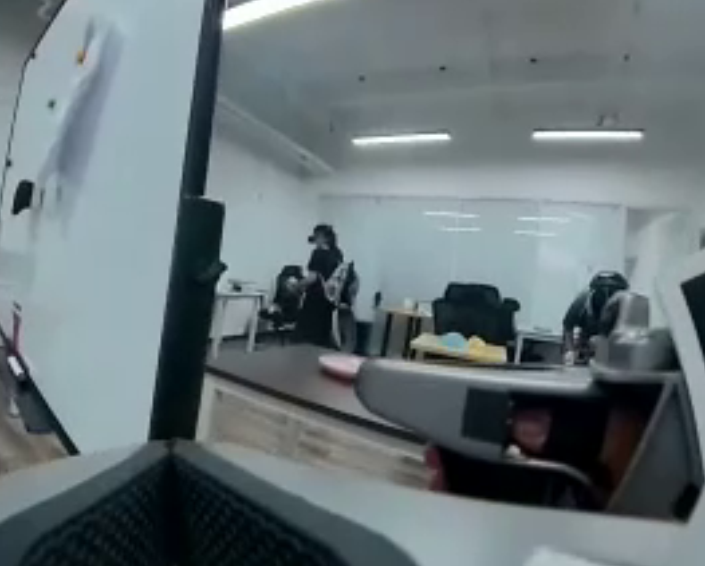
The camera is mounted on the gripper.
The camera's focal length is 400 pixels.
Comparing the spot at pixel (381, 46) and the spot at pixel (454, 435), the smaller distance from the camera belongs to the spot at pixel (454, 435).
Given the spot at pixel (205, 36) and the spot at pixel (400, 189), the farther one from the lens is the spot at pixel (400, 189).
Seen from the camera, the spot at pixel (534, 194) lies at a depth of 5.7 m.
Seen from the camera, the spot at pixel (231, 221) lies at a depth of 4.9 m.
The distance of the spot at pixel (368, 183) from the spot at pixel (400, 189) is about 0.5 m.
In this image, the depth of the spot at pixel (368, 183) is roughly 6.3 m.
